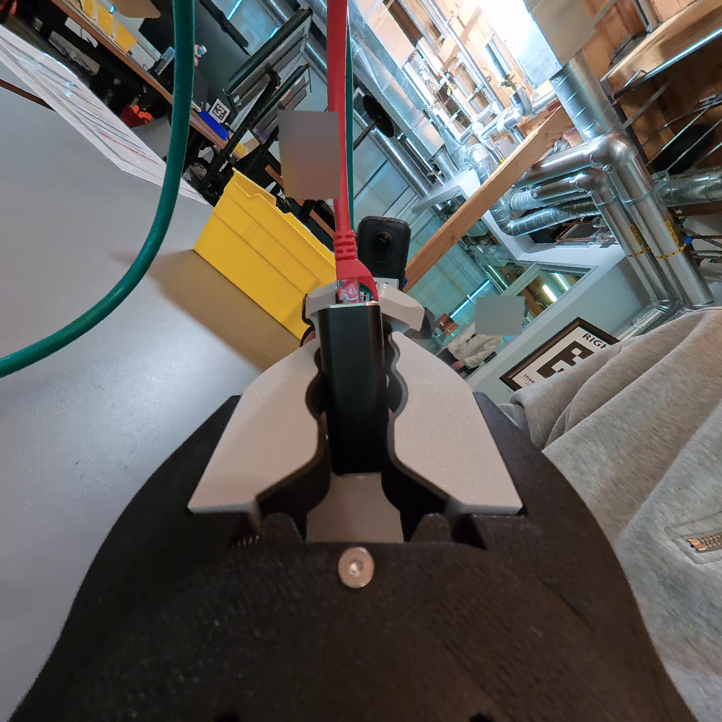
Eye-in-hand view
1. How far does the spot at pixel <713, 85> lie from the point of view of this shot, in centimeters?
Around 213.3 centimeters.
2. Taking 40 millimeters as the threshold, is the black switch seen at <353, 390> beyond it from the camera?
Yes.
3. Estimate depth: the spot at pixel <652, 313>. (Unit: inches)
Around 103.7 inches.
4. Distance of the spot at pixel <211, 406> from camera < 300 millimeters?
Yes.
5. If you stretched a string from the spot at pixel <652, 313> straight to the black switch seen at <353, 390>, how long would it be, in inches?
Around 142.2 inches.
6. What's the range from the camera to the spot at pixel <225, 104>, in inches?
Around 163.2 inches.
